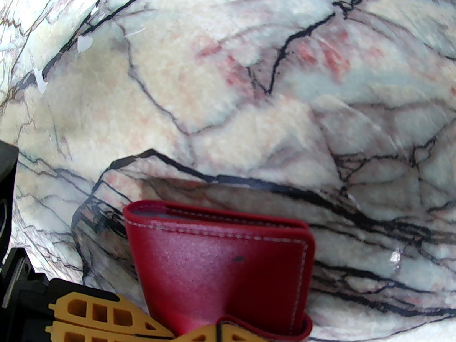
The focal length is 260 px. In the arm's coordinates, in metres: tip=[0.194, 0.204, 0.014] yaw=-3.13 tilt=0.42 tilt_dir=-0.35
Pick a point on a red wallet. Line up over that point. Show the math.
Red wallet: at (207, 266)
Going straight down, the gripper lands at: (229, 312)
Gap right in the picture ≈ -0.008 m
Gap up in the picture ≈ 0.021 m
Picture right, in the arm's axes = (cos(yaw), sin(yaw)) = (cos(-3.13), sin(-3.13)) = (-1.000, -0.012)
Picture up, in the arm's axes = (-sin(yaw), cos(yaw)) = (0.012, -1.000)
Move = gap right * picture right + gap up * picture up = -0.008 * (-1.000, -0.012) + 0.021 * (0.012, -1.000) = (0.008, -0.021) m
New position = tip + move = (0.194, 0.204) + (0.008, -0.021) = (0.202, 0.183) m
Distance to move = sqrt(0.008^2 + (-0.021)^2) = 0.022 m
Lined up before the move (within 0.02 m)? 0.022 >= 0.02, so no
